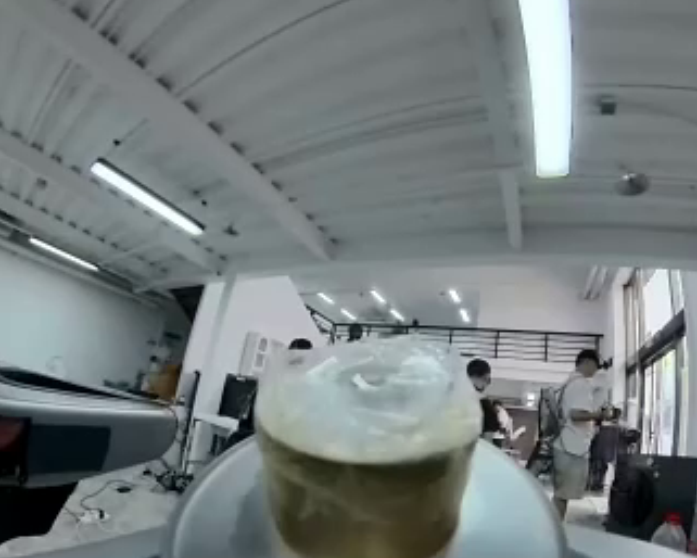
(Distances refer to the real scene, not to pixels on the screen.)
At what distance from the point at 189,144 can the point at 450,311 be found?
4.711 meters

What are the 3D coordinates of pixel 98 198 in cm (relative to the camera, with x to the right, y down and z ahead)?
(-267.8, -96.7, 317.1)

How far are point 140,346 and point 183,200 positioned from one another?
3542mm

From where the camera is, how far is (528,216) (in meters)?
2.343

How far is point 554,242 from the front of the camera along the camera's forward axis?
7.566 feet

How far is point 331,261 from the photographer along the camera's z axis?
3278mm

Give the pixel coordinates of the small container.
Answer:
[365, 446]

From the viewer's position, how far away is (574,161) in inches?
68.85

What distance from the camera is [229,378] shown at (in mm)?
3681

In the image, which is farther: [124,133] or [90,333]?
[90,333]

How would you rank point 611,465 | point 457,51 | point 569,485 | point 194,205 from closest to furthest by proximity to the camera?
1. point 457,51
2. point 569,485
3. point 194,205
4. point 611,465

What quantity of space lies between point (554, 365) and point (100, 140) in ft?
21.067

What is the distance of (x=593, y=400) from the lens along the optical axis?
1921 millimetres

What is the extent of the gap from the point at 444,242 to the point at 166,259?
150.73 inches

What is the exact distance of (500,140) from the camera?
166.7cm

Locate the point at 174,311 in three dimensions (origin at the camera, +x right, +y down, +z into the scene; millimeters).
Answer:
(-3176, 499, 5666)

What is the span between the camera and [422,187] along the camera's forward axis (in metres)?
2.365

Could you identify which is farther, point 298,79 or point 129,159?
point 129,159
